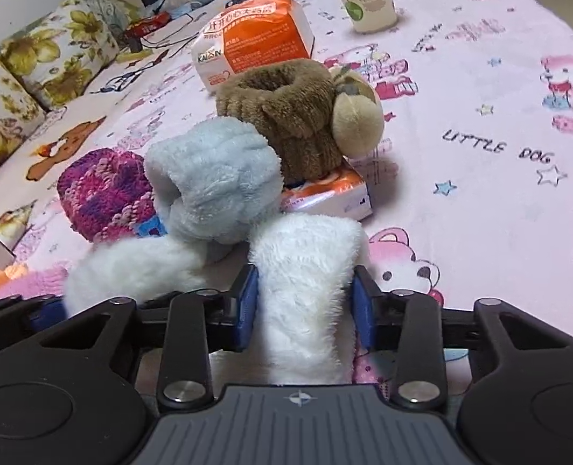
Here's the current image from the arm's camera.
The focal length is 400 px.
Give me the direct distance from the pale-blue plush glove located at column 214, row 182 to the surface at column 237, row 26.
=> Roughly 0.296 metres in a straight line.
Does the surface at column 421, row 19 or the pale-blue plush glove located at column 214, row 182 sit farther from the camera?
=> The surface at column 421, row 19 is farther.
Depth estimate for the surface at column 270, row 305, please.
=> It's roughly 0.117 metres from the lens.
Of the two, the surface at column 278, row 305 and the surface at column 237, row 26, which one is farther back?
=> It's the surface at column 237, row 26.
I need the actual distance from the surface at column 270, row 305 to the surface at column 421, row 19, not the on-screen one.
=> About 0.381 metres apart.
